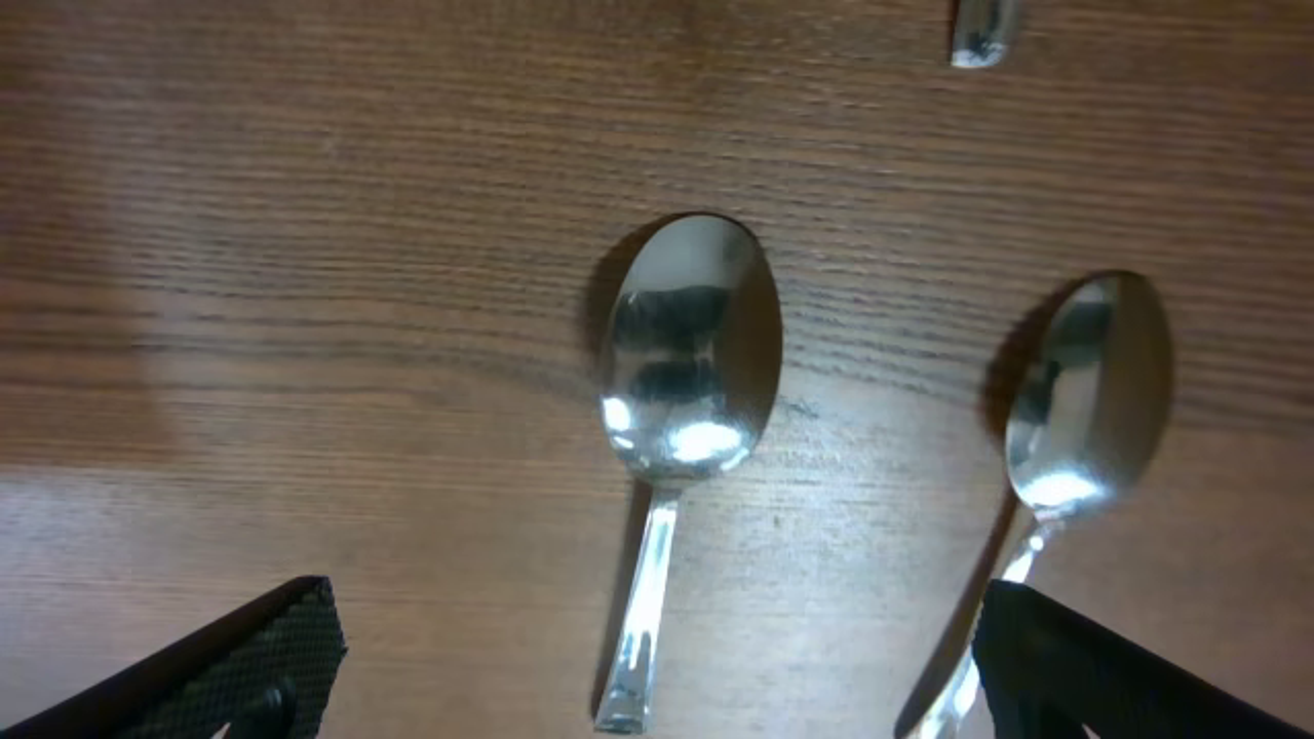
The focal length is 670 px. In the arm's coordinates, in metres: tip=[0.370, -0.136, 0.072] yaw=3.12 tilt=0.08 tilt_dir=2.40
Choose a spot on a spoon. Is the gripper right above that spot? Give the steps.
Spoon: pixel (690, 347)
Where the gripper would land: (633, 372)
Offset right in the image ≈ 0.014 m
Offset up in the image ≈ 0.005 m
Image right, in the arm's axes = (cos(yaw), sin(yaw)) = (cos(3.12), sin(3.12)) = (-1.000, 0.022)
Image up, in the arm's axes = (-sin(yaw), cos(yaw)) = (-0.022, -1.000)
Move = offset right · image right + offset up · image up = 0.014 · (-1.000, 0.022) + 0.005 · (-0.022, -1.000) = (-0.014, -0.005) m
New position = tip + move = (0.370, -0.136) + (-0.014, -0.005) = (0.356, -0.141) m
Distance to move = √((-0.014)² + (-0.005)²) = 0.015 m
Lined up (within 0.02 m)? 0.015 < 0.02, so yes
